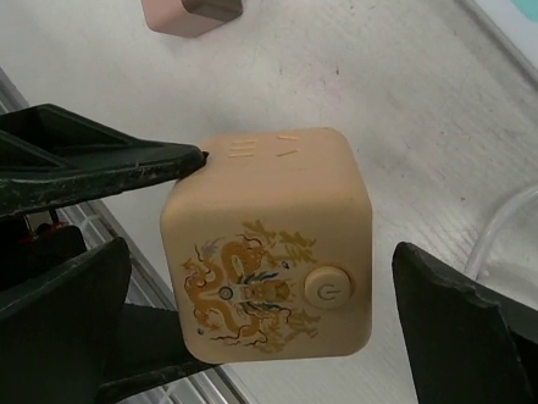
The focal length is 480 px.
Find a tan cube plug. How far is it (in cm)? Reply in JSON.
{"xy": [269, 227], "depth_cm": 12.3}
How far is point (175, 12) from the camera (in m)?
0.27
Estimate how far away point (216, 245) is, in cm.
12.6
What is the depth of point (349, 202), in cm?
12.1
